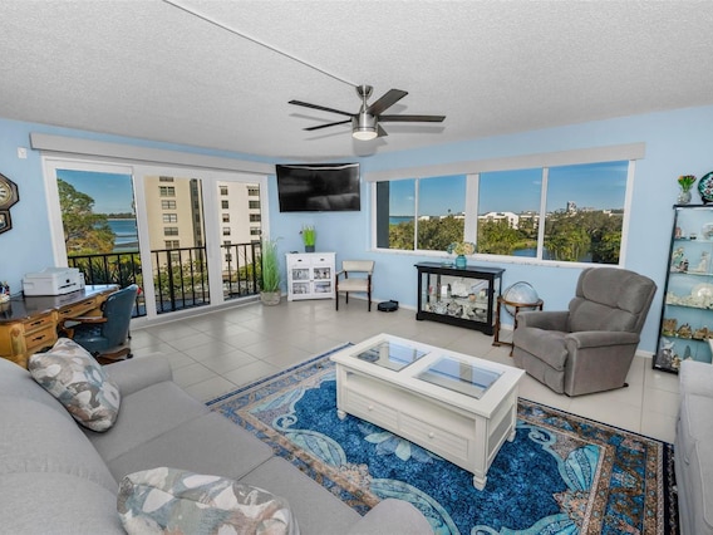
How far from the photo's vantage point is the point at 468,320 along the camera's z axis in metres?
4.27

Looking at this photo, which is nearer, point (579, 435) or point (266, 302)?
point (579, 435)

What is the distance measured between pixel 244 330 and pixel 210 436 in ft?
9.48

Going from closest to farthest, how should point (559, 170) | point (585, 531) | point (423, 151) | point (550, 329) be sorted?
1. point (585, 531)
2. point (550, 329)
3. point (559, 170)
4. point (423, 151)

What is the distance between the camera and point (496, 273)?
4037 mm

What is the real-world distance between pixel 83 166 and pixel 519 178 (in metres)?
5.16

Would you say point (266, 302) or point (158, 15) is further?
point (266, 302)

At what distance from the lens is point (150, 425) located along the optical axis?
1707 millimetres

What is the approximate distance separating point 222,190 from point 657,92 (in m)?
6.23

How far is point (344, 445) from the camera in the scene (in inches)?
84.4

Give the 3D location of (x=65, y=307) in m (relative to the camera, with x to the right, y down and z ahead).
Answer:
(-2.44, 0.33, 2.94)

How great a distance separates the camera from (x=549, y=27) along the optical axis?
68.5 inches

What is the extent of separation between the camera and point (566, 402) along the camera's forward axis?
2.54m

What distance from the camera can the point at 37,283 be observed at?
10.4 feet

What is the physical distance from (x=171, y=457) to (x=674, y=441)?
2820mm

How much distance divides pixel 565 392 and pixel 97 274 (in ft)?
19.0

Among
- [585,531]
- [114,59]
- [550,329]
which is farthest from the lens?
[550,329]

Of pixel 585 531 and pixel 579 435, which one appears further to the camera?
pixel 579 435

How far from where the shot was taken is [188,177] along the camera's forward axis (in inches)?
192

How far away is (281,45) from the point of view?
78.5 inches

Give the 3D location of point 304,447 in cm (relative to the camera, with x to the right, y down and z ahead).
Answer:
(-32, 113, 214)

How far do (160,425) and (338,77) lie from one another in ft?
7.77

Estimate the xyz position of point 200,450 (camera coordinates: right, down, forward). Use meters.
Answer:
(-0.68, 0.79, 1.50)
